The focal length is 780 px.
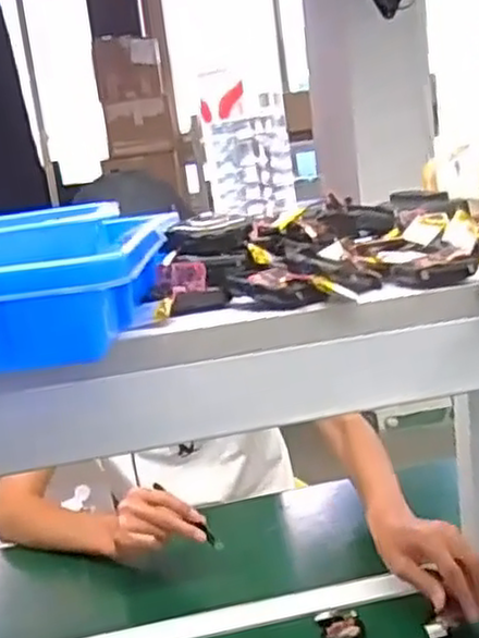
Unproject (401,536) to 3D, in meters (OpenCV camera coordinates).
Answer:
(0.171, 0.230, 0.815)

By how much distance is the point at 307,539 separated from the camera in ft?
4.20

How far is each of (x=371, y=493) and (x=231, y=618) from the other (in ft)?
0.75

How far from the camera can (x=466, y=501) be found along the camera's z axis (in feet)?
2.83

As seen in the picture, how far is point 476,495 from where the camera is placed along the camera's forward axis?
2.797 ft

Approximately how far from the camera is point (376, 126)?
8.738ft

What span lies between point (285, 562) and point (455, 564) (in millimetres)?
538

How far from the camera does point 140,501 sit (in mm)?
921

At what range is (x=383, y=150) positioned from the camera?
2.67 m

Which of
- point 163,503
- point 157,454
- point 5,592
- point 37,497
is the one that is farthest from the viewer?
point 157,454

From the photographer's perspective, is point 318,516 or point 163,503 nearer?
point 163,503

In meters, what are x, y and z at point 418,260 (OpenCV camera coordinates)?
(0.091, -0.029, 0.399)

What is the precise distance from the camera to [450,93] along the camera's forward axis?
0.81 metres

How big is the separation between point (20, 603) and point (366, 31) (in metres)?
2.23

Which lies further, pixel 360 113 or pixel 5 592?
pixel 360 113

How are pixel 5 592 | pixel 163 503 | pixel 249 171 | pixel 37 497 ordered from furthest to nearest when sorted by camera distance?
pixel 37 497, pixel 5 592, pixel 163 503, pixel 249 171

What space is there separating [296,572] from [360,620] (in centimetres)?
49.6

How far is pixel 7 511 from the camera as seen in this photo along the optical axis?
1.11 m

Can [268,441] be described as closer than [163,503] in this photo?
No

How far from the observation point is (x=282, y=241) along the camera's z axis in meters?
0.47

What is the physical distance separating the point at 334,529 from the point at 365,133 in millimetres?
1734

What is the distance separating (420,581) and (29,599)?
0.51 meters

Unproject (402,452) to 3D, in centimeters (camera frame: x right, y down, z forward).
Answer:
(30.3, 24.9, 144.4)
